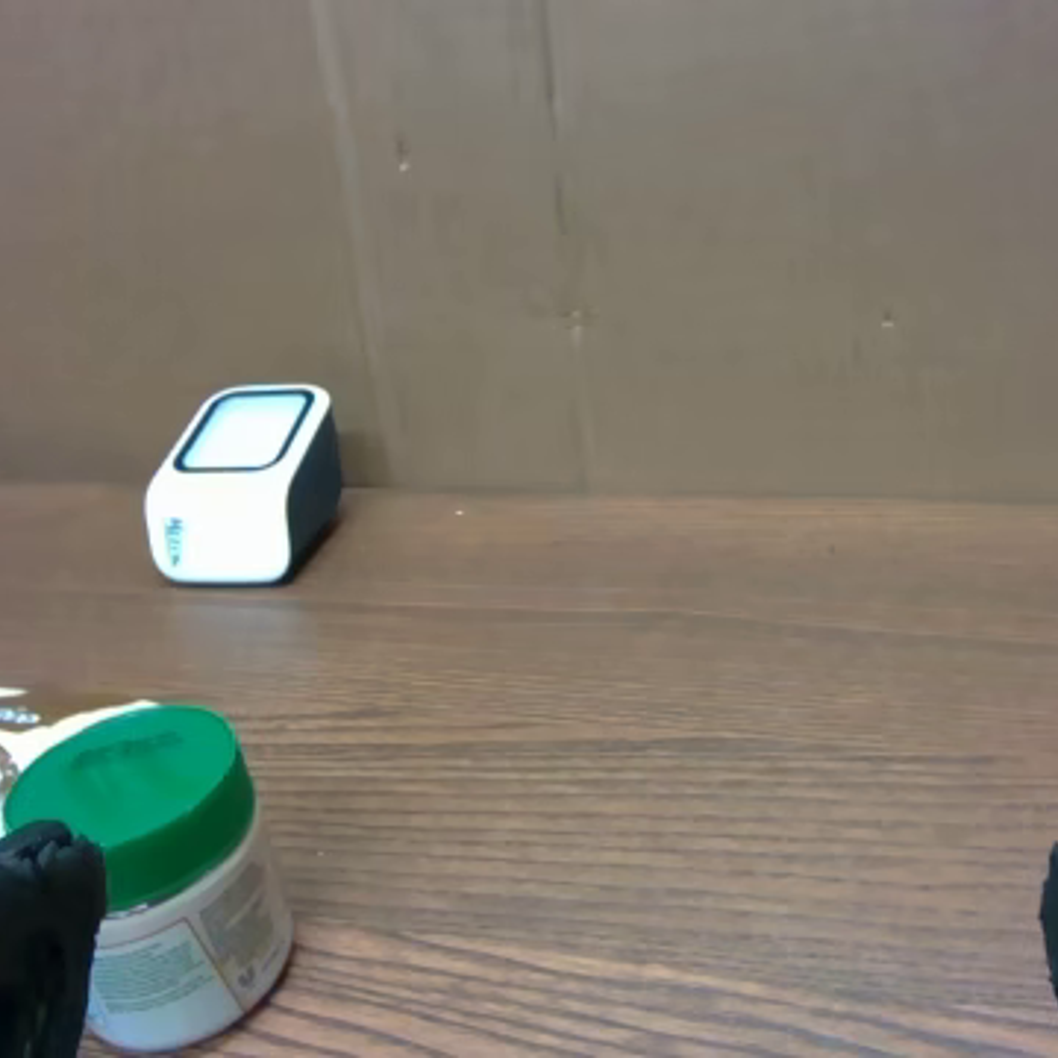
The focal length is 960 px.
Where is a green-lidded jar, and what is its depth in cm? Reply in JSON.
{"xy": [145, 783], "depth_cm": 27.5}
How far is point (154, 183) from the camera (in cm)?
64.7
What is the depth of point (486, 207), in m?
0.594
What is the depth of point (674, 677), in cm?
45.1
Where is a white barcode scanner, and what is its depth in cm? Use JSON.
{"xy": [242, 489], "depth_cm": 54.9}
